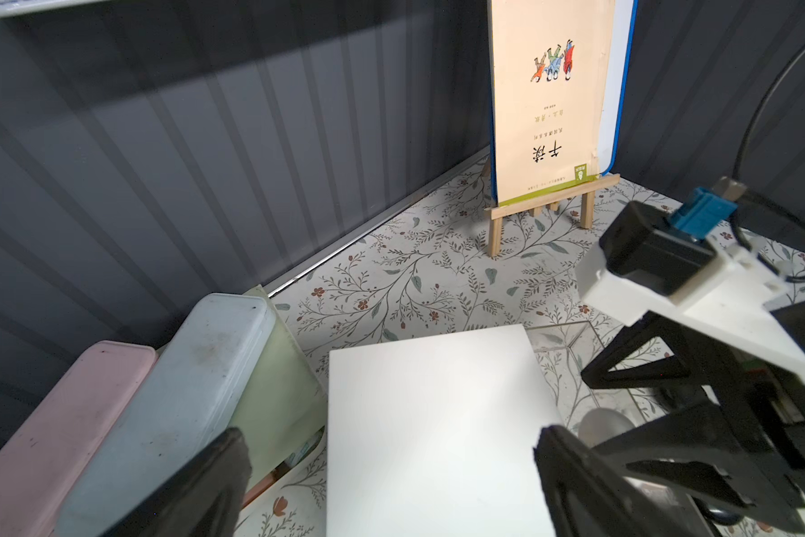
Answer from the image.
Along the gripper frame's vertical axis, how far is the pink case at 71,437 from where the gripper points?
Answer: Down 14.1cm
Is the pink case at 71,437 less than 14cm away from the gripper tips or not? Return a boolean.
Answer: False
